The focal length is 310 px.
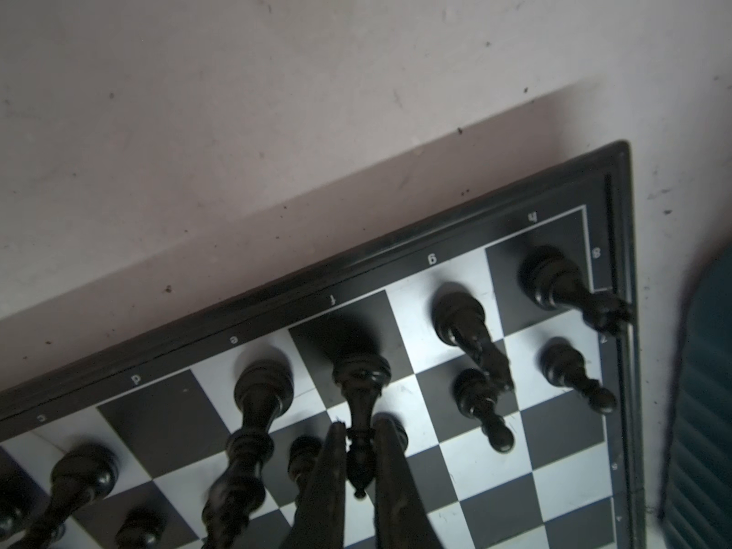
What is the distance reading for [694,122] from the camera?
0.120 metres

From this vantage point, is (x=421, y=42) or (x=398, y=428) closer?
(x=421, y=42)

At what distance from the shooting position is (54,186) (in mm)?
101

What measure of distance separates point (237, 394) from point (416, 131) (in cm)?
10.5

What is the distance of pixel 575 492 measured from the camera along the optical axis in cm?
15.3

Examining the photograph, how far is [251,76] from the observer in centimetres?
9.7

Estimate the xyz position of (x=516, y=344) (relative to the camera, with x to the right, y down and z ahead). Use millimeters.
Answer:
(57, 25, 119)

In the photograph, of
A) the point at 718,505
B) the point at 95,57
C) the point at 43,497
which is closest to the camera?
the point at 95,57

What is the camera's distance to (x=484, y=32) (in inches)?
3.97

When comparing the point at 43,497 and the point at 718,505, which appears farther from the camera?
the point at 718,505

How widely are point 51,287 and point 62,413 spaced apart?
4.2cm

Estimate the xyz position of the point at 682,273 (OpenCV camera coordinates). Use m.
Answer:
(0.145, -0.001, 0.143)

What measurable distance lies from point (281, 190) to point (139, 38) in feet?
0.189

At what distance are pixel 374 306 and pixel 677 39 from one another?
140mm

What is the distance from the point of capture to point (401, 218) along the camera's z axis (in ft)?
0.387

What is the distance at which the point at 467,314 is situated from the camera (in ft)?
0.326

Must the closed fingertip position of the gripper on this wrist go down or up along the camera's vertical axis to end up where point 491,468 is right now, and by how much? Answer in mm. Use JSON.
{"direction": "down", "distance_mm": 32}

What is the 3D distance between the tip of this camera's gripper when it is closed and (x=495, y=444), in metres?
0.045

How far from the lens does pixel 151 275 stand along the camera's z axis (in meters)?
0.114

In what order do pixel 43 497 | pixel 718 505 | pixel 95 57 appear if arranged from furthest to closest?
1. pixel 718 505
2. pixel 43 497
3. pixel 95 57

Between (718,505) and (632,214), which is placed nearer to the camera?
(632,214)

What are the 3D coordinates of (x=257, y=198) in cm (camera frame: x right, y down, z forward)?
(-3.9, -2.6, 10.9)

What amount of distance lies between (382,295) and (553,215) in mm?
63

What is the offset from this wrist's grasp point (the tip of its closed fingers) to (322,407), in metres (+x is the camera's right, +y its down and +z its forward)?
(-0.014, -0.001, 0.022)

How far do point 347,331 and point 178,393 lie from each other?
0.205ft

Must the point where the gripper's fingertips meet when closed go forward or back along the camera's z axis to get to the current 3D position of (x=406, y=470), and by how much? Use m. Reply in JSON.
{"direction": "back", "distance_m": 0.020}

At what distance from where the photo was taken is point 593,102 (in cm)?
11.3
